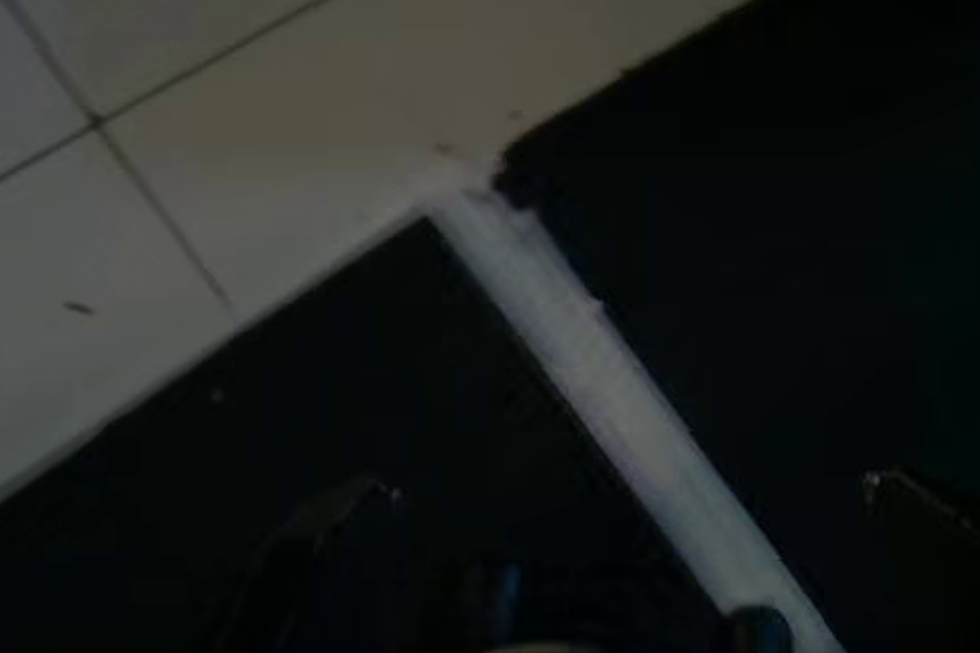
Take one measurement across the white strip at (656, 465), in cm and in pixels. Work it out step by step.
Real size ~ 6.7 cm
Endpoints: (629, 486), (693, 439)
Apparent size = sqrt((693 - 629)**2 + (486 - 439)**2) = 79 px
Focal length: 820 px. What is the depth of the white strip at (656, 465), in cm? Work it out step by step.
Depth = focal length * real size / apparent size = 820 * 6.7 / 79 = 69.5 cm
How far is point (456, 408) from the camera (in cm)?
64.2
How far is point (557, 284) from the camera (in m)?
0.667
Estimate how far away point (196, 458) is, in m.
0.613
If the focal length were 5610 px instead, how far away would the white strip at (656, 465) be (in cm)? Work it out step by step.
Depth = focal length * real size / apparent size = 5610 * 6.7 / 79 = 475.8 cm
